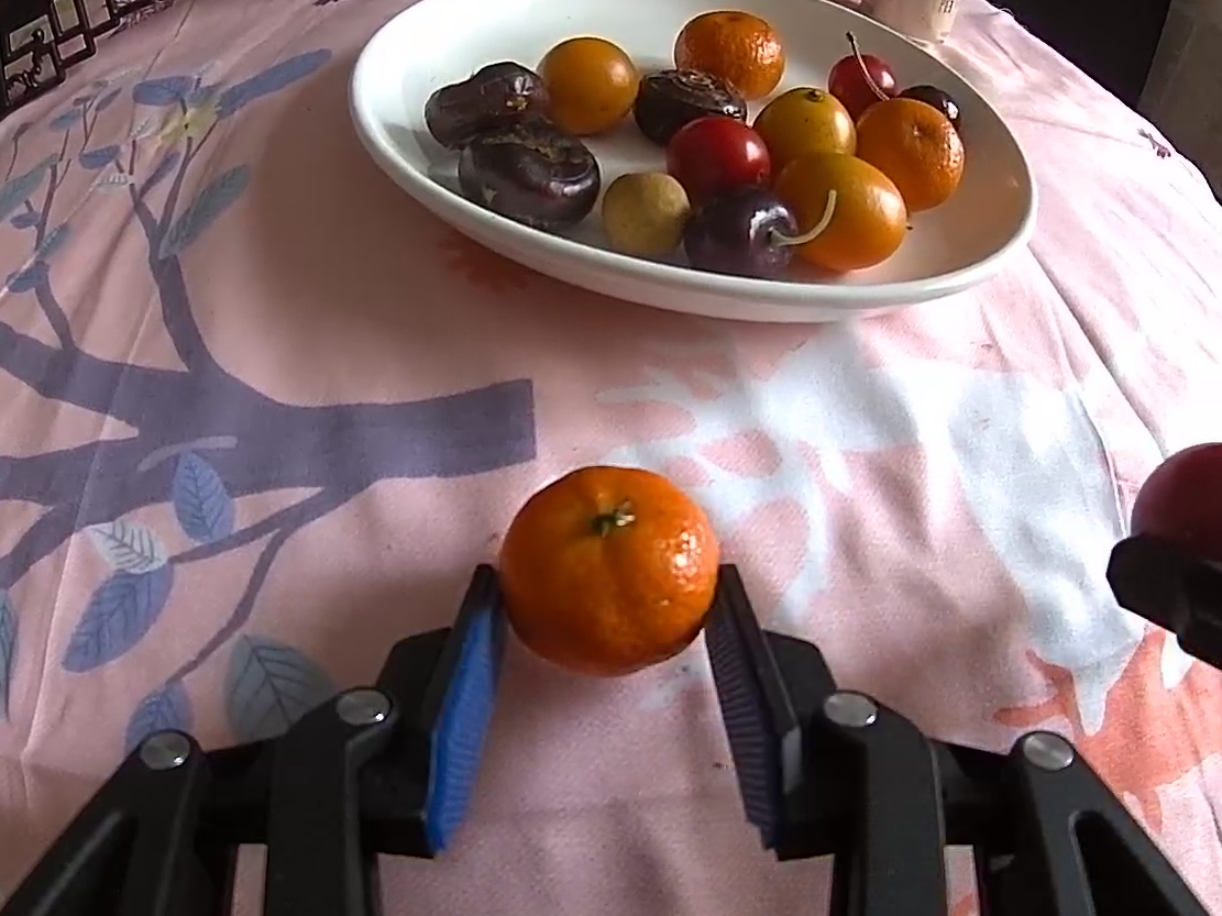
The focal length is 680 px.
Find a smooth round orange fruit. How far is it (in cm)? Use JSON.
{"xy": [605, 556], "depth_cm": 10.3}
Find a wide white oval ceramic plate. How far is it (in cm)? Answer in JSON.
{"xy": [502, 15], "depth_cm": 26.8}
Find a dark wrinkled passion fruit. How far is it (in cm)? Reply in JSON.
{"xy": [526, 169], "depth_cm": 17.6}
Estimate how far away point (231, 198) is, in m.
0.208
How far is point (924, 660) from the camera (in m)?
0.133
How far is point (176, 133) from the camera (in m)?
0.239
